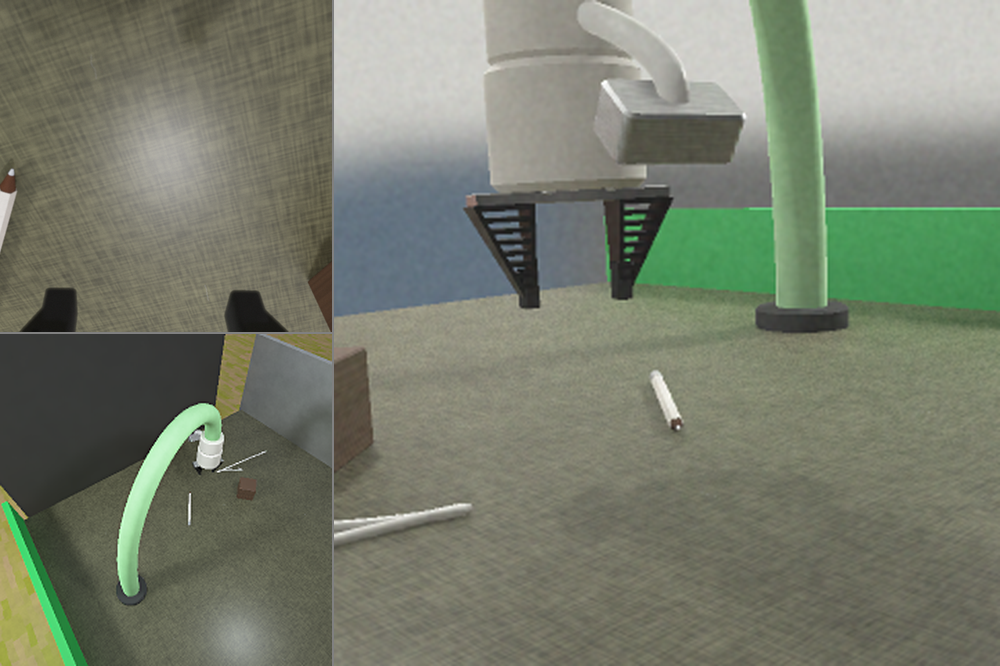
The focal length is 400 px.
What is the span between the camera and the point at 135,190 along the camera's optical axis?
0.192m

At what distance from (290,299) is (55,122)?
6.85 inches

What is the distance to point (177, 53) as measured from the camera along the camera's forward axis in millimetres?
157

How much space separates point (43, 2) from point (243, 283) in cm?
18.0

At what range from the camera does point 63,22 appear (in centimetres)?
14.7

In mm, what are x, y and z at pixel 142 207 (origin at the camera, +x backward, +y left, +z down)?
(-198, 12, 21)

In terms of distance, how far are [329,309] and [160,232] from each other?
0.096m

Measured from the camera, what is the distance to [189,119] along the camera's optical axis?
0.173 metres

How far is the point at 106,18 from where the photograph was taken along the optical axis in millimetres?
148

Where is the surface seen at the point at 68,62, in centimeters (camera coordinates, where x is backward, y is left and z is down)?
(-15.6, 3.9, -4.1)

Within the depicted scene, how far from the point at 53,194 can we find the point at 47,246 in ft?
0.117

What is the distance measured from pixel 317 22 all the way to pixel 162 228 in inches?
4.60

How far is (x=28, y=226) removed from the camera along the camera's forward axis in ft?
0.657

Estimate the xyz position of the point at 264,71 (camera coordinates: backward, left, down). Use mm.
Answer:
(-164, -40, -38)

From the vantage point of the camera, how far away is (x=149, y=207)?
19.9cm

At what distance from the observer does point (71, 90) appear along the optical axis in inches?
6.38

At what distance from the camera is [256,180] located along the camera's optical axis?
0.194 metres
